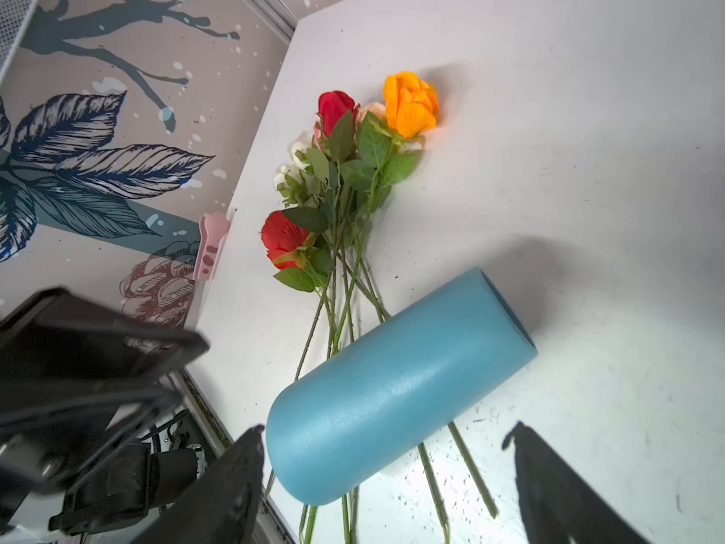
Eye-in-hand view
What's the 3D distance the point at 201,513 to the point at 194,77 in millimeters? Use a full sentence.
Going straight from the point at 201,513 to the point at 194,77 covers 757 millimeters.
Need the closer of the point at 254,274 and the matte blue cylindrical vase near 399,382 to the camera. Use a full sentence.
In the comparison between the point at 254,274 and the matte blue cylindrical vase near 399,382, the closer to the camera is the matte blue cylindrical vase near 399,382.
Looking at this photo, is the point at 384,19 farther from the camera than the point at 143,101?
no
How far does the camera sit from the point at 556,138 in millimeters? Use a full sentence.
Seen from the camera, the point at 556,138 lies at a depth of 254 millimeters.
Need the closer of the point at 194,77 and the point at 325,172 to the camera. Use a full sentence.
In the depth comparison of the point at 194,77 and the point at 325,172, the closer one is the point at 325,172.
Taking 150 millimeters as the threshold, is the point at 201,513 beyond it from the camera?
no
